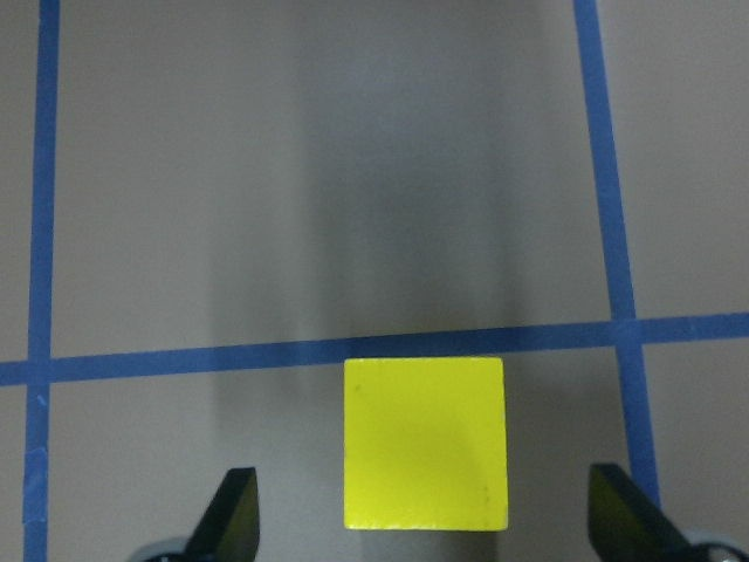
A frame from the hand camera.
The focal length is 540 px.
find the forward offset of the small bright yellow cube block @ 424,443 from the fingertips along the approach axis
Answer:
About 0.008 metres
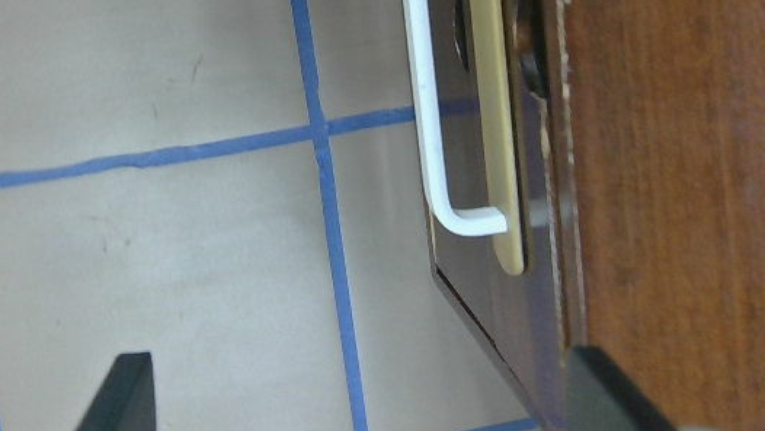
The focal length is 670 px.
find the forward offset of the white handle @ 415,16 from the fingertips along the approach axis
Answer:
About 0.122 metres
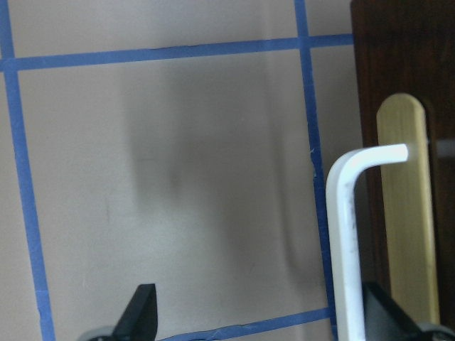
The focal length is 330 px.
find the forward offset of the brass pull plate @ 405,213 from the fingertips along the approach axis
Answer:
About 0.017 metres
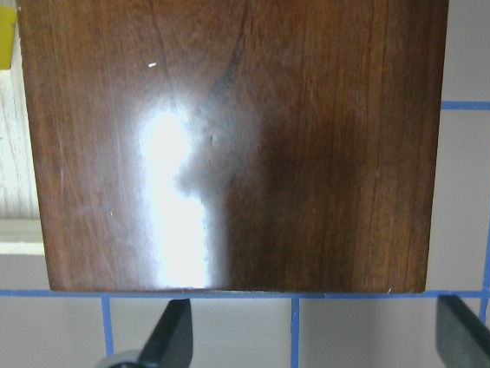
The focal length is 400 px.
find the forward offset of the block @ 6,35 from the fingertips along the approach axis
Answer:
About 0.175 metres
